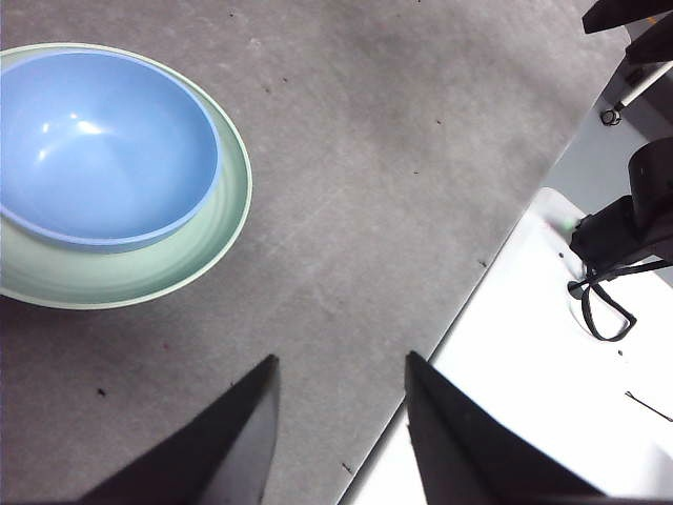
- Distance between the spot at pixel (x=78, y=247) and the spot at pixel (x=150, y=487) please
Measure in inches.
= 9.1
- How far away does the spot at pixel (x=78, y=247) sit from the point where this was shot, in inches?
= 10.4
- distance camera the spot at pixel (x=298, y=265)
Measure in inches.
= 14.4
